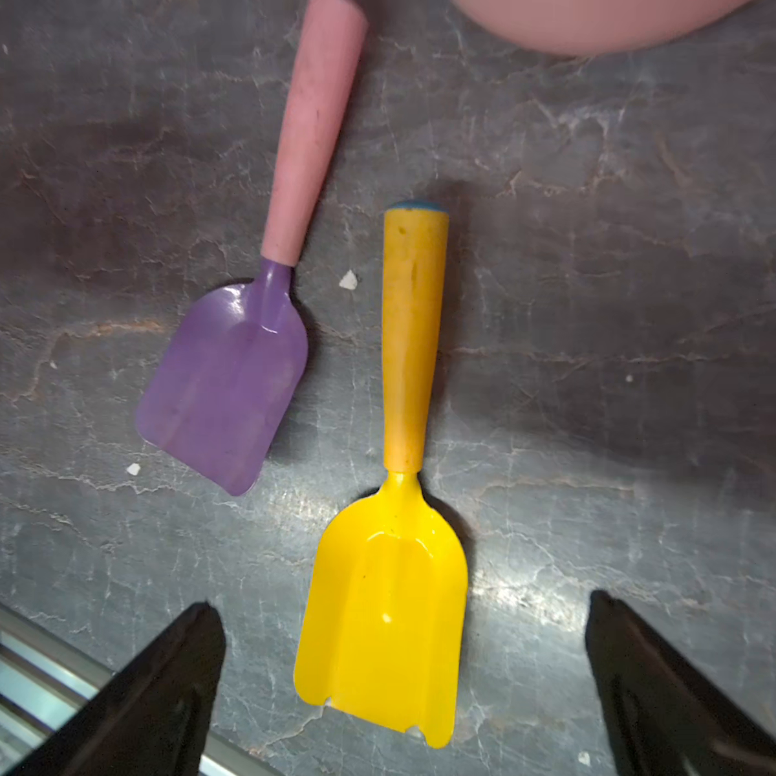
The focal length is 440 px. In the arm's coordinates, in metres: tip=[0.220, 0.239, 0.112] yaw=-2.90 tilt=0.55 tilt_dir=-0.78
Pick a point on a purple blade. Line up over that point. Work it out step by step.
Purple blade: at (215, 399)
Going straight down, the gripper lands at: (472, 503)
Gap right in the image ≈ -0.124 m
Gap up in the image ≈ 0.042 m
Image right, in the arm's axes = (cos(yaw), sin(yaw)) = (cos(-2.90), sin(-2.90)) = (-0.971, -0.239)
Image up, in the arm's axes = (-sin(yaw), cos(yaw)) = (0.239, -0.971)
Move = gap right × image right + gap up × image up = -0.124 × (-0.971, -0.239) + 0.042 × (0.239, -0.971) = (0.130, -0.011) m
New position = tip + move = (0.220, 0.239) + (0.130, -0.011) = (0.350, 0.228) m
Length of the move = √(0.130² + (-0.011)²) = 0.130 m
Lined up before the move (within 0.02 m)? 0.130 ≥ 0.02, so no
